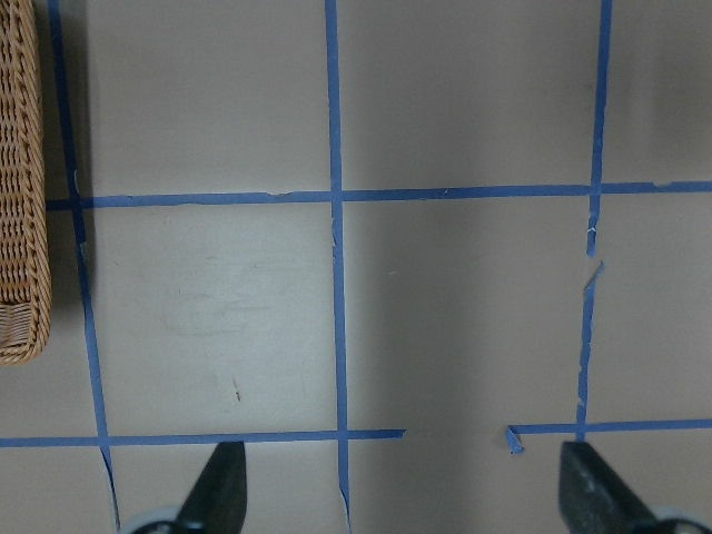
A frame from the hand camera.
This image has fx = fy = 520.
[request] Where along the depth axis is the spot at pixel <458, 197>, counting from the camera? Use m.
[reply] 0.477
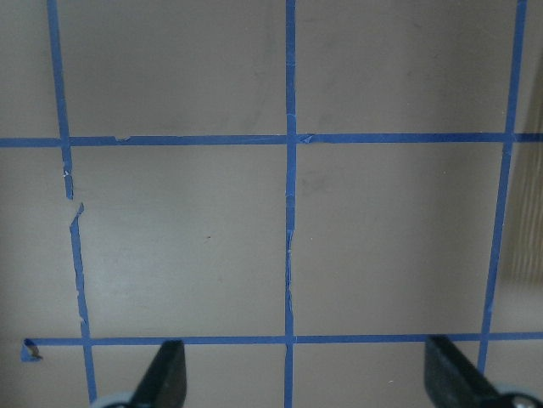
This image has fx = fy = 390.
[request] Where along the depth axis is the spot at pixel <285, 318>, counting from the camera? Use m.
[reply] 0.472
